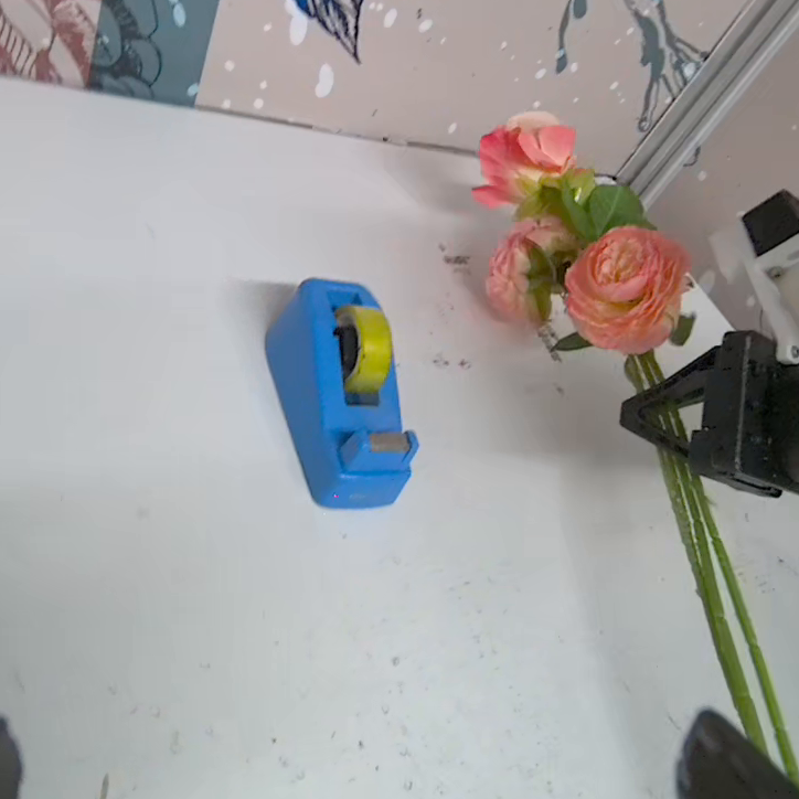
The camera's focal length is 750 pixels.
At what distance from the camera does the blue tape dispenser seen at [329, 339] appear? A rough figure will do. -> about 41 cm
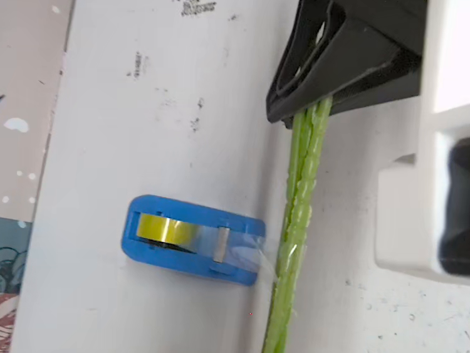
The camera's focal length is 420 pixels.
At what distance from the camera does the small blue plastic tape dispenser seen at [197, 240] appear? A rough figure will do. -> about 34 cm
